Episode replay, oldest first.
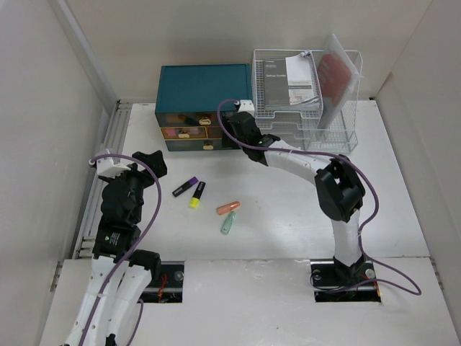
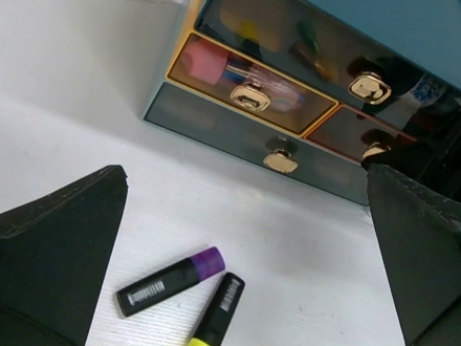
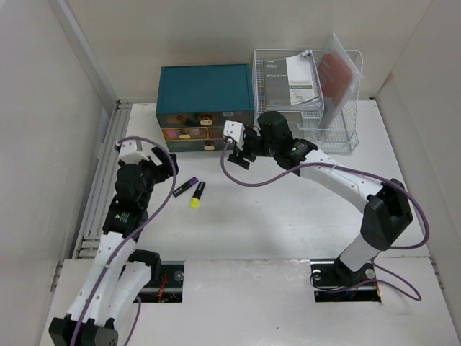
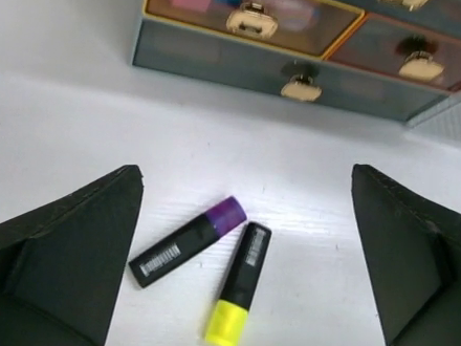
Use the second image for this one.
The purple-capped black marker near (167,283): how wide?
2.6 cm.
